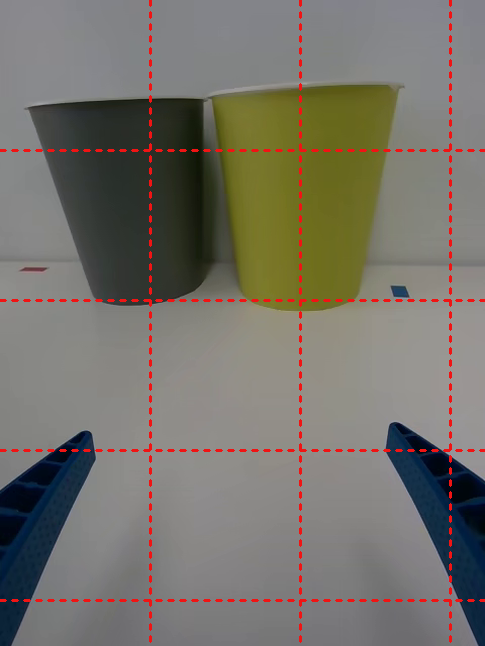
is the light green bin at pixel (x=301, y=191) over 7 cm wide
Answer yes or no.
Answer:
yes
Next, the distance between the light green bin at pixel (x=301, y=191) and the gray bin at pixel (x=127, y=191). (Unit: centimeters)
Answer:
roughly 18.6 cm
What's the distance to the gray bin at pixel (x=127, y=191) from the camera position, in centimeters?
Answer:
roughly 42.6 cm
